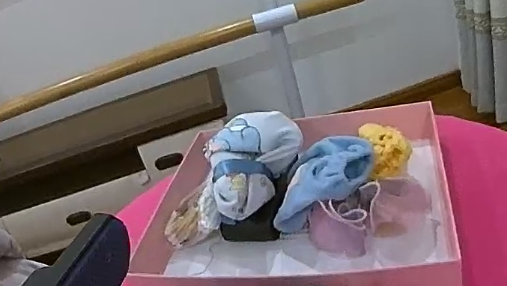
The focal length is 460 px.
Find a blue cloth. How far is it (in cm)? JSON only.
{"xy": [335, 164], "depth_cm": 41.2}
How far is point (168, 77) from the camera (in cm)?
171.5
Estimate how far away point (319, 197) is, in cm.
38.5
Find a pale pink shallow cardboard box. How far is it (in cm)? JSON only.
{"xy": [436, 279], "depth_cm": 32.7}
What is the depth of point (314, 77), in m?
1.925
